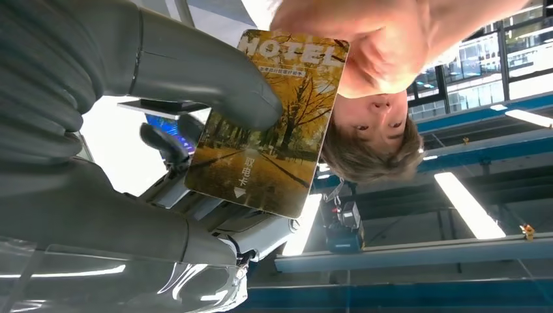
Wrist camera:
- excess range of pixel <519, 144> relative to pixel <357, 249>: 1.14 m.
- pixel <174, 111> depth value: 1.20 m.
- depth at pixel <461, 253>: 2.03 m.
